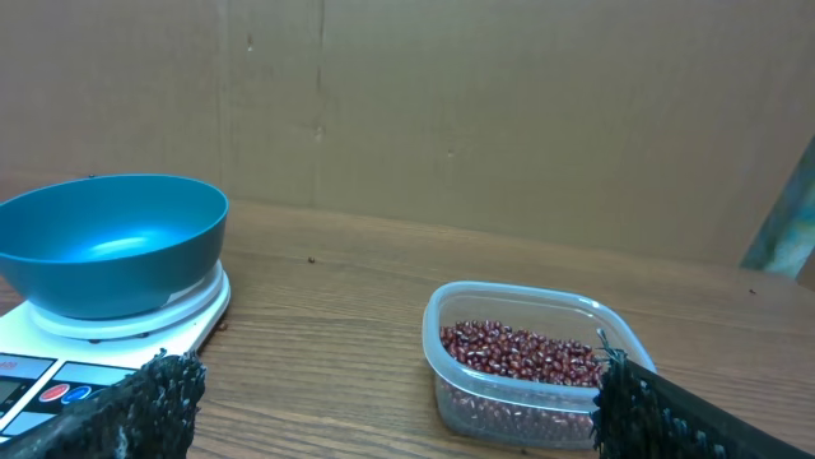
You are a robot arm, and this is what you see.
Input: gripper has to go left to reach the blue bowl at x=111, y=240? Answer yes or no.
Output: yes
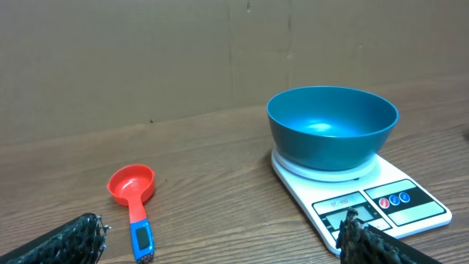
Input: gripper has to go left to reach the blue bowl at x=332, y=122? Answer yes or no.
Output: no
